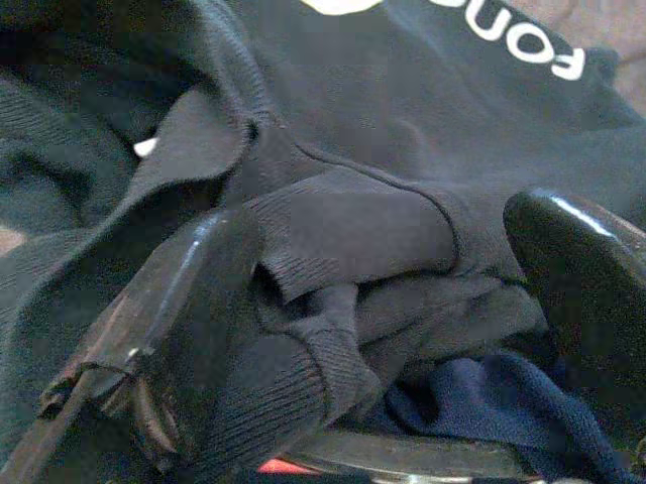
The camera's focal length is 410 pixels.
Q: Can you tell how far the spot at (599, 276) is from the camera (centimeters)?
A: roughly 7.2 centimeters
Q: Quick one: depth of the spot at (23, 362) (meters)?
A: roughly 0.076 meters
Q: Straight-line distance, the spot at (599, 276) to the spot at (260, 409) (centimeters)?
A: roughly 6.5 centimeters
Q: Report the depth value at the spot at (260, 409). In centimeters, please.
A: roughly 7.4 centimeters
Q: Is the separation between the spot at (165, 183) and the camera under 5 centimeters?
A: no
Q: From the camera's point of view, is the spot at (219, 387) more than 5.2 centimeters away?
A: yes
